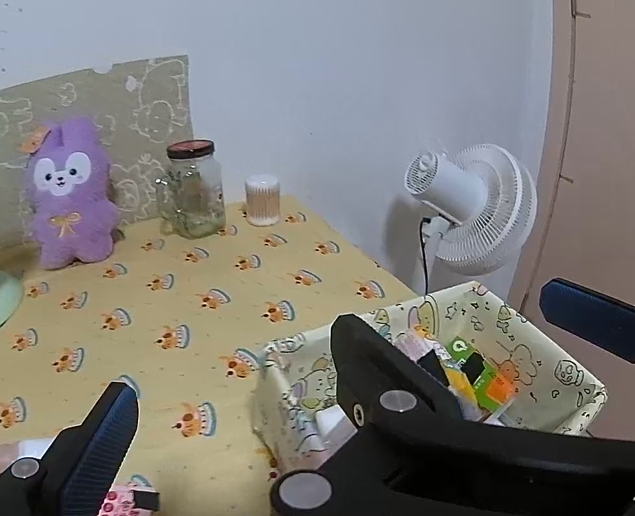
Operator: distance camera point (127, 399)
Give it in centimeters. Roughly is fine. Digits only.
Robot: 10
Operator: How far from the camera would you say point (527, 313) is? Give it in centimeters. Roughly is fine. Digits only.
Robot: 127
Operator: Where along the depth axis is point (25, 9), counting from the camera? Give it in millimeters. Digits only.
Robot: 388
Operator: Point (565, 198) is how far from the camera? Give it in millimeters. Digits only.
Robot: 1046
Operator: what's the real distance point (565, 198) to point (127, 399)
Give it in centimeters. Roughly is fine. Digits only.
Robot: 128
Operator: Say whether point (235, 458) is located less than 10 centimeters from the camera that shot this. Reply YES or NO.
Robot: NO
